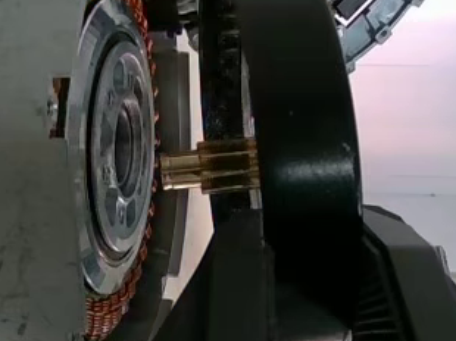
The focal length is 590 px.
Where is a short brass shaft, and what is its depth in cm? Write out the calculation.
Position in the image: (203, 166)
Edge pixels: (208, 141), (211, 192)
Size in pixels = sqrt((211 - 208)^2 + (192 - 141)^2) = 51 px
True size ≈ 1.1 cm
Depth = focal length * true size / size in pixels = 590 * 1.1 / 51 = 12.7 cm
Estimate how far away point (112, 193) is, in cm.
9.6
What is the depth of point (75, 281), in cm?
7.5
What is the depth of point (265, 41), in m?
0.087
